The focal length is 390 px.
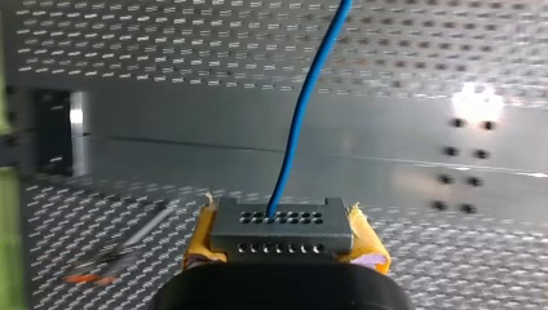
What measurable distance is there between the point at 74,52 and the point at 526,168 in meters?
0.500

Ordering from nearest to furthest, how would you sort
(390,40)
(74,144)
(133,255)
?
(133,255), (390,40), (74,144)

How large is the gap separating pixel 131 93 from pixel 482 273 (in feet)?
1.448

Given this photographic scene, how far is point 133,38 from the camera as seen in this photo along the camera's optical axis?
420 millimetres

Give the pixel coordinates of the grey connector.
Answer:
[282, 226]

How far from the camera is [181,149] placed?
0.444 m

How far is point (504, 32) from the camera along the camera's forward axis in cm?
37.8

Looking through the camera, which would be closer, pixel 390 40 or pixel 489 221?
pixel 390 40

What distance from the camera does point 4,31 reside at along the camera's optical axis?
43.5cm

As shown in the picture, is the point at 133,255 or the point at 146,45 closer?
the point at 133,255

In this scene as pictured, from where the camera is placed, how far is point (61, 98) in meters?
0.440

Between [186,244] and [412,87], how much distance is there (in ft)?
1.024

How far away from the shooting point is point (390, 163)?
1.379 ft

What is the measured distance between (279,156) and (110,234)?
0.760 ft

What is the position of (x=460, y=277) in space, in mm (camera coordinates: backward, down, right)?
(-442, 126, 209)

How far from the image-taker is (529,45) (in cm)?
37.8

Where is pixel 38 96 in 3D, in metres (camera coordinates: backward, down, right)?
(-0.445, -0.079, -0.270)

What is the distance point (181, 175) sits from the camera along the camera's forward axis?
45.1 centimetres

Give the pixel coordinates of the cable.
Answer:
(300, 115)
